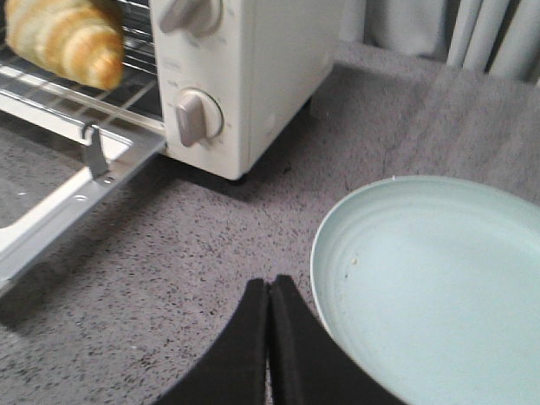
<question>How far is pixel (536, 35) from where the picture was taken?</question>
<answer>In this image, the depth of pixel (536, 35) is roughly 49.2cm.</answer>
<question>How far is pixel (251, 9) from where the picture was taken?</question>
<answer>In this image, the depth of pixel (251, 9) is roughly 23.2cm.</answer>
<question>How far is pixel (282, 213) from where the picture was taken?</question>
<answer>In this image, the depth of pixel (282, 213) is roughly 33.3cm.</answer>
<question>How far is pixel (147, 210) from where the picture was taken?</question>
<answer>In this image, the depth of pixel (147, 210) is roughly 32.8cm.</answer>
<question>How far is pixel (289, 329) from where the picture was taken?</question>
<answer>In this image, the depth of pixel (289, 329) is roughly 8.6cm.</answer>
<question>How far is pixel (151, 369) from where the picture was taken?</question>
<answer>In this image, the depth of pixel (151, 369) is roughly 24.0cm.</answer>
